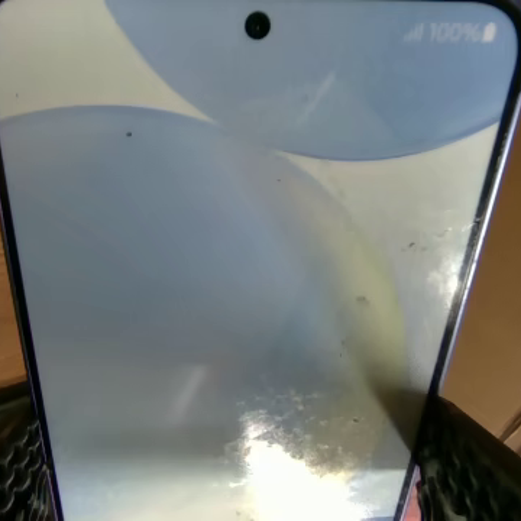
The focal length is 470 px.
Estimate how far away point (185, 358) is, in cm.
8.2
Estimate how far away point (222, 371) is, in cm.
8.3
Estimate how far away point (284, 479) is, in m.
0.094
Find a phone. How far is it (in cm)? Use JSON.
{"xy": [249, 145], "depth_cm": 6.8}
